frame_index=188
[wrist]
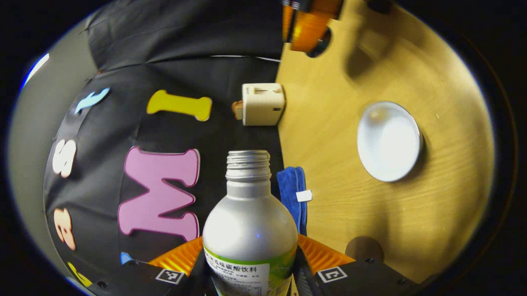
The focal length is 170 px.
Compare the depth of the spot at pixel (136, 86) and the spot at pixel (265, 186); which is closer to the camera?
The spot at pixel (265, 186)
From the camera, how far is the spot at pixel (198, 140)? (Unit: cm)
58.8 cm
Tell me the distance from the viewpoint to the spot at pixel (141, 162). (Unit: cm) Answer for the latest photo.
48.2 cm
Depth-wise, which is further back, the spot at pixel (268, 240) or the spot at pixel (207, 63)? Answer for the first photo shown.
The spot at pixel (207, 63)
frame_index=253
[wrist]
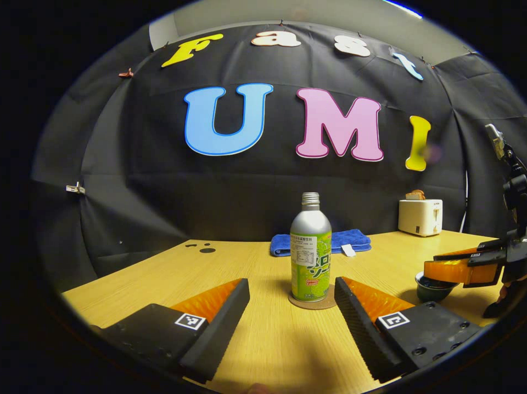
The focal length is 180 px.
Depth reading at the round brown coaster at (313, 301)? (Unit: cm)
23.3 cm
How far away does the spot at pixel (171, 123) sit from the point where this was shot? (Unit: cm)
53.8 cm
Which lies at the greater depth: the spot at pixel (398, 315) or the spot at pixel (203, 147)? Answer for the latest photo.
The spot at pixel (203, 147)
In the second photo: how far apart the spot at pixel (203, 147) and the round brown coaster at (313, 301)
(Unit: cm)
57.1 cm
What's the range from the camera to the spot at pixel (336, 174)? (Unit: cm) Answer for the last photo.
57.7 cm
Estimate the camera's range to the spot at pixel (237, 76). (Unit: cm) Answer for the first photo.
61.1 cm
